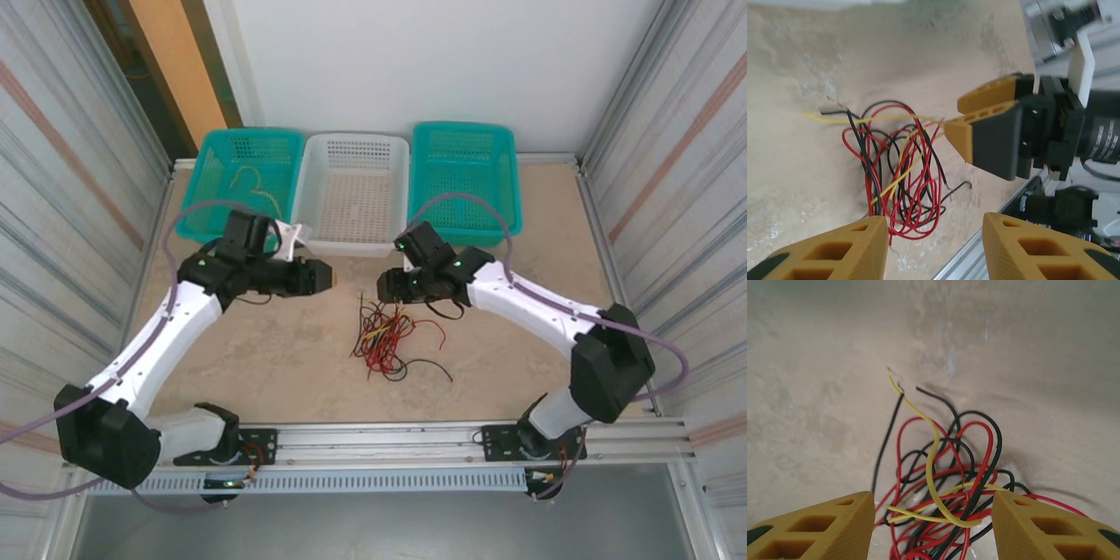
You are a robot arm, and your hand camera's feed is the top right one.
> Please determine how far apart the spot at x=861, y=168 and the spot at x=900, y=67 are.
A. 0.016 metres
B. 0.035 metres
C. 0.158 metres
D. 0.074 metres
C
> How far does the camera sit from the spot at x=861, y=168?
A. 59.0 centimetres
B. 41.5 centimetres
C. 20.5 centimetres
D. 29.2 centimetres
D
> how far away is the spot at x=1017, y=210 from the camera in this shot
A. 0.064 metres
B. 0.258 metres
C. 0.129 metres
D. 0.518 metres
D
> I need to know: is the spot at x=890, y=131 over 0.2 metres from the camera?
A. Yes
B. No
A
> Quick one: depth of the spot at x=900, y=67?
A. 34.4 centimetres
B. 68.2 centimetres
A
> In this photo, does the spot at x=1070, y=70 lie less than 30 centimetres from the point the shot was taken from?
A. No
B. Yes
B
